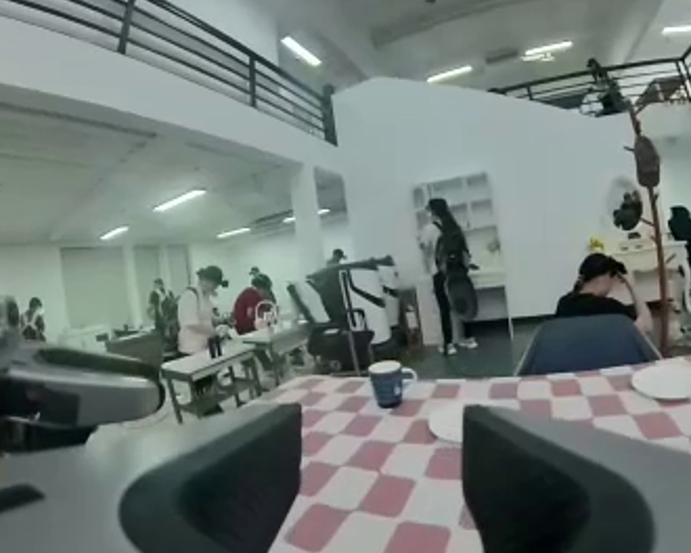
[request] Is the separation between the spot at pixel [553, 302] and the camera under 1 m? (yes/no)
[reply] No
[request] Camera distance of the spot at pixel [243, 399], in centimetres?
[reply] About 299.7 cm.
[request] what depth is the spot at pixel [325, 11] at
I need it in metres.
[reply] It's 4.473 m away.
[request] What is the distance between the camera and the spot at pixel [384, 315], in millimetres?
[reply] Depth: 3169 mm.
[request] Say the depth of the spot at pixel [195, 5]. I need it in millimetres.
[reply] Depth: 2589 mm.
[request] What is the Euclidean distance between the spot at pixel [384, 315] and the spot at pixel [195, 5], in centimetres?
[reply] I'd say 391.7 cm.
